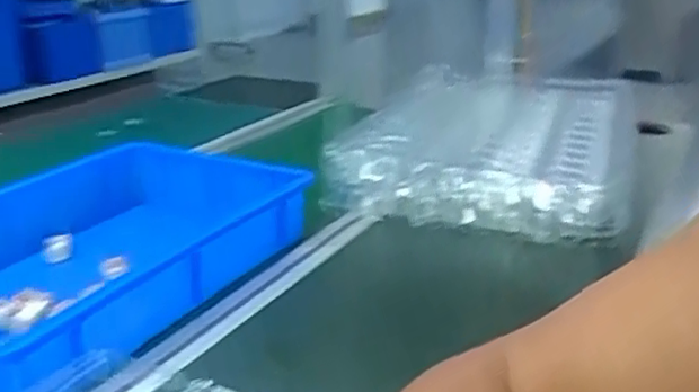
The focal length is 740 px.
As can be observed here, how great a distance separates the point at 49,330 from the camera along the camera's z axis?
535 mm

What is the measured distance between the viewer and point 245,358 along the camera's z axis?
68.6 centimetres

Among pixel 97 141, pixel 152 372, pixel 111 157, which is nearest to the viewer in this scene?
pixel 152 372

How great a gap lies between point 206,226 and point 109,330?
0.347 metres

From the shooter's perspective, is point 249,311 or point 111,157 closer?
point 249,311

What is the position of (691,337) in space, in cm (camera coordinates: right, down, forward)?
(13.7, 5.7, 29.4)

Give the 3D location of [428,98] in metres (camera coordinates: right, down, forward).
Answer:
(0.129, -0.158, 1.196)

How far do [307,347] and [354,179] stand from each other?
23.9 cm

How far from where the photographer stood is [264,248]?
79.6 centimetres

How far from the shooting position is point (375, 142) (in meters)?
0.962

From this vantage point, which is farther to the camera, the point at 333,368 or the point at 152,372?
the point at 333,368

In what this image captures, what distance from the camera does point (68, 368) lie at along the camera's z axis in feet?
1.793

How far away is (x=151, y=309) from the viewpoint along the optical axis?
65.2 centimetres

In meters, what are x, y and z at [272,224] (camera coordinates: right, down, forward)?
(-0.084, 0.031, 0.799)

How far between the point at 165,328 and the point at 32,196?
283 mm

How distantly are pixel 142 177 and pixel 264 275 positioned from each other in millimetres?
284

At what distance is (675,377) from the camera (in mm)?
296

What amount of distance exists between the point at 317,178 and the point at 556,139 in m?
0.365

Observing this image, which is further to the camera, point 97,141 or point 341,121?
point 341,121

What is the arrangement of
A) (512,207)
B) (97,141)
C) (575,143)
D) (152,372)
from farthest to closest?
1. (97,141)
2. (575,143)
3. (512,207)
4. (152,372)

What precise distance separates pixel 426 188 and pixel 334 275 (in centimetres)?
17.3

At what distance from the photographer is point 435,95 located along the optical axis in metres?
1.211

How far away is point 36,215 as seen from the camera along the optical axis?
879 millimetres
